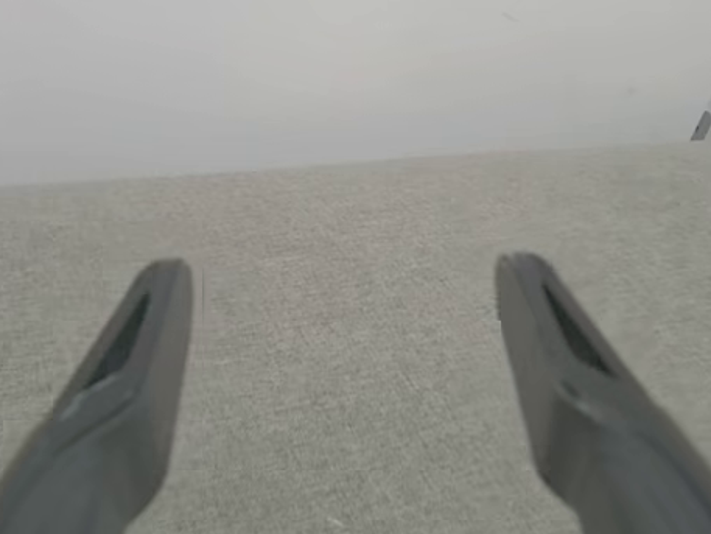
Prompt: Camera-to-point at (226, 383) range?
Response: 9.5 inches

Prompt: Tell me the distance from the viewpoint to the point at (333, 469).
Response: 8.8 inches

Prompt: Check if the point at (679, 39) is closer to camera than the point at (372, 290). Reply YES or NO.
Response: NO

Prompt: The point at (462, 279) farther than the point at (584, 477) by?
Response: 8.8 inches

Prompt: In this picture, how far from the camera is the point at (133, 112)?
Response: 18.6 inches

Prompt: What's the distance between the point at (679, 39) and the point at (462, 279)?
Response: 18.6 inches

